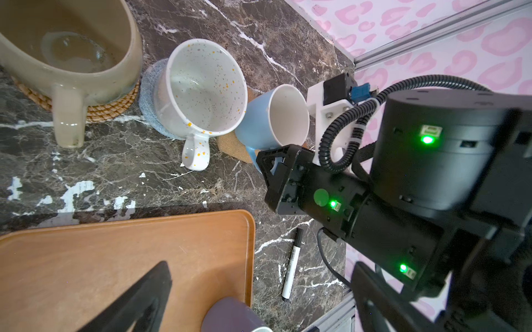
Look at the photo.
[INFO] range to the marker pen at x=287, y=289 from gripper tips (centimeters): 36.8
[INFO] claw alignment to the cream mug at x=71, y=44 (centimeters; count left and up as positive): 19.9, 10.8
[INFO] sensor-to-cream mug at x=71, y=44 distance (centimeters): 19.9
